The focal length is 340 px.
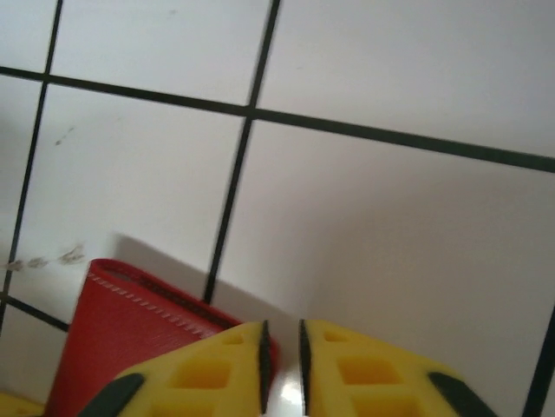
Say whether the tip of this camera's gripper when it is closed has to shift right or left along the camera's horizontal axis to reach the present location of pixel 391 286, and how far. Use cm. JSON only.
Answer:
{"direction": "right", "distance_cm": 3.2}

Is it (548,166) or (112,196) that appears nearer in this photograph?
(548,166)

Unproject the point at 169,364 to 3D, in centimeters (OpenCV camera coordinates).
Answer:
(-2.1, 3.0, 6.8)

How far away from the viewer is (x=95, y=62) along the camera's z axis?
138 millimetres

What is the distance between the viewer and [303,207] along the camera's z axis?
0.361ft

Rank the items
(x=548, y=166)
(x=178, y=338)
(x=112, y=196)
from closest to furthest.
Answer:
1. (x=548, y=166)
2. (x=178, y=338)
3. (x=112, y=196)

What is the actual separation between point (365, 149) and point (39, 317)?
15.2 cm

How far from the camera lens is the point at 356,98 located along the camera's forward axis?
0.105 m

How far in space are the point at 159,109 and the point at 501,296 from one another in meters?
0.127

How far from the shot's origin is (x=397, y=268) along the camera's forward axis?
10.1 centimetres

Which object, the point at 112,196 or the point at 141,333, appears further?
the point at 112,196

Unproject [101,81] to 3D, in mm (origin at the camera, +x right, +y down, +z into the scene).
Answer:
(-71, -53, 137)

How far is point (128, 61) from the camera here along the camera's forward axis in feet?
0.436

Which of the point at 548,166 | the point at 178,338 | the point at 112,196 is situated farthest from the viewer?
the point at 112,196

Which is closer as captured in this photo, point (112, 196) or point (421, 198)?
point (421, 198)

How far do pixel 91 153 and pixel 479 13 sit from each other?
0.468ft

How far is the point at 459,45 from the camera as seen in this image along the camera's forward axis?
0.314ft

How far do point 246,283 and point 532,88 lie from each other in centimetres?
10.0

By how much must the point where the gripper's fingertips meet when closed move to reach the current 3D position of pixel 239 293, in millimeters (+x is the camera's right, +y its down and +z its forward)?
(-15, -7, 24)

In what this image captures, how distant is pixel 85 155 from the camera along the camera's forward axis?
0.458 ft

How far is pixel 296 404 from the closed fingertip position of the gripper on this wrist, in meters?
0.032

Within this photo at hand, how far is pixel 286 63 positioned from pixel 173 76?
1.73 inches

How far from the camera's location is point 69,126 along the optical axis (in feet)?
0.468

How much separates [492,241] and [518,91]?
0.041m

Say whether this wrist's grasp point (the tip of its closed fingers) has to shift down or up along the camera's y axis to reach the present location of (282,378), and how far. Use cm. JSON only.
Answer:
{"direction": "down", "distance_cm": 2.0}

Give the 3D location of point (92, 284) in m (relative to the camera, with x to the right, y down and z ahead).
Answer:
(-0.064, 0.025, 0.118)

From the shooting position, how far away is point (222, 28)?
12.0 centimetres
